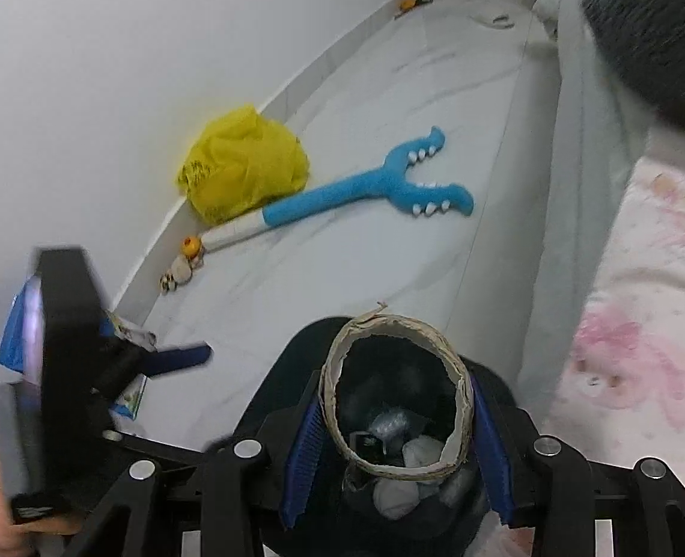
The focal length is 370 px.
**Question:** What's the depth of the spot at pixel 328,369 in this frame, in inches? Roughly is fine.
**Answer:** 4 in

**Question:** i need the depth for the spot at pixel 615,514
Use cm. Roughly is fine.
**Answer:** 5 cm

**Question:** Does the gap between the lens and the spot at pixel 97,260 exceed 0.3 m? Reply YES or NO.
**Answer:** YES

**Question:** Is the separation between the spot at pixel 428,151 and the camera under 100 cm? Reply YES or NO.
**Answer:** YES

